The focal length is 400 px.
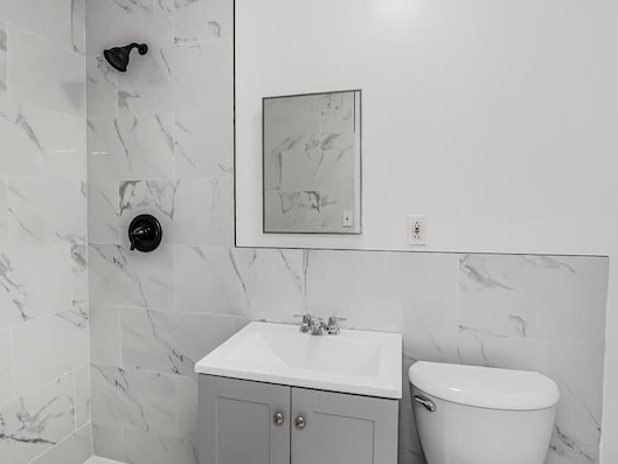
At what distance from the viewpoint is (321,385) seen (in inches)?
45.9

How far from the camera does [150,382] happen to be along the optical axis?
1.84 meters

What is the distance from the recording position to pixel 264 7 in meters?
1.61

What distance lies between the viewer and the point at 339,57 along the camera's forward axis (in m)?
1.55

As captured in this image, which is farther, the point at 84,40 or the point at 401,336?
the point at 84,40

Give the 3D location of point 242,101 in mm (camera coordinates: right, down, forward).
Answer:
(-284, -557, 1662)

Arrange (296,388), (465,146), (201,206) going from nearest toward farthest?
(296,388)
(465,146)
(201,206)

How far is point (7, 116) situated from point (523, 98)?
6.30 ft

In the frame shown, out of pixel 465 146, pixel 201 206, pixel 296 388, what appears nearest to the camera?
pixel 296 388

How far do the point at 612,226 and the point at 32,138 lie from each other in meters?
2.20

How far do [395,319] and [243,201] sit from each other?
0.78 meters

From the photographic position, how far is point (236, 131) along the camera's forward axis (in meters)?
1.67

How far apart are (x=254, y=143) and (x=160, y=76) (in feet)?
1.83

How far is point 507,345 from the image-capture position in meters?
1.48

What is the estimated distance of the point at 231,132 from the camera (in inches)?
65.9

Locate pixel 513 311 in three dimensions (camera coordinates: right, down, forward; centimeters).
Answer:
(72, 28, 146)

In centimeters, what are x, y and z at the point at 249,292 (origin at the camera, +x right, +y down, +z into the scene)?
(-25, 26, 169)

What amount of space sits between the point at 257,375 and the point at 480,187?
1.01m

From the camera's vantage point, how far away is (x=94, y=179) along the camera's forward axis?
1859 millimetres

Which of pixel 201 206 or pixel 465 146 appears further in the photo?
pixel 201 206

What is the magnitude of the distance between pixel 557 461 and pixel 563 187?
0.95 metres

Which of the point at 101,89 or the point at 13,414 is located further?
the point at 101,89

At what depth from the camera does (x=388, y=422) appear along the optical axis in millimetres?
1126
